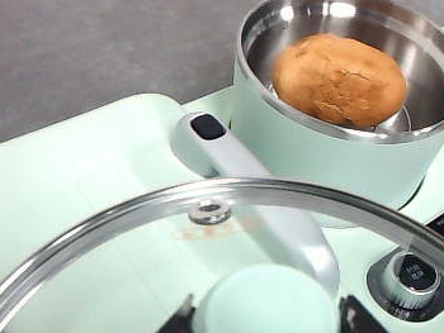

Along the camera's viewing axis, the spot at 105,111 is 40.1 cm out.
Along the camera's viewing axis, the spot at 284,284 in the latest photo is 11.6 cm out.
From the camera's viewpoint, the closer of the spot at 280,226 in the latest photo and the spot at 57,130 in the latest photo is the spot at 280,226 in the latest photo.
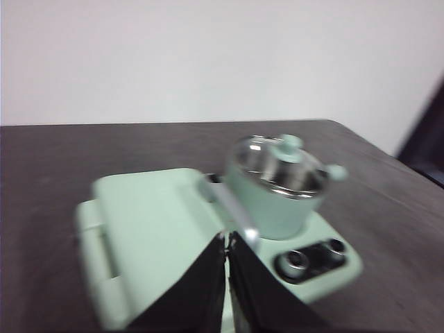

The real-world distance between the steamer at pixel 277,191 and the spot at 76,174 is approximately 36.7 cm.
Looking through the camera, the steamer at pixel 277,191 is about 42.2 cm away.
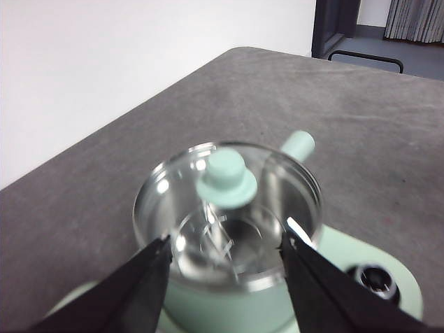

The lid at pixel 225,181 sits 24.1 cm from the camera.
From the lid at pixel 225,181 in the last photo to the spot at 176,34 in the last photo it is 59.6 cm.
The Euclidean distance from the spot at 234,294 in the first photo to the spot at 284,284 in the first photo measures 1.1 cm.
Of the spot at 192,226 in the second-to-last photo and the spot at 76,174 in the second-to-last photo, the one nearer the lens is the spot at 192,226 in the second-to-last photo.
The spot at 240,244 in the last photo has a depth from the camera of 30.6 cm.
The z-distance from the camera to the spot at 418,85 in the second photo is 135.7 cm.
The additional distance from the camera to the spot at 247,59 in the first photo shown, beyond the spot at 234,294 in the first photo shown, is 27.2 cm.
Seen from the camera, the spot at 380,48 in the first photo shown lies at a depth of 42.8 cm.
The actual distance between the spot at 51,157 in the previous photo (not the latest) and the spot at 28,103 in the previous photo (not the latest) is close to 14.2 cm.
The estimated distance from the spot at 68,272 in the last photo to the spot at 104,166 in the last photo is 20.2 cm.
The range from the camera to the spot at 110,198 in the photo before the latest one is 41.2 cm.
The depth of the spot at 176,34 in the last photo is 73.5 cm.
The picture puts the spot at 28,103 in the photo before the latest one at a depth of 64.0 cm.
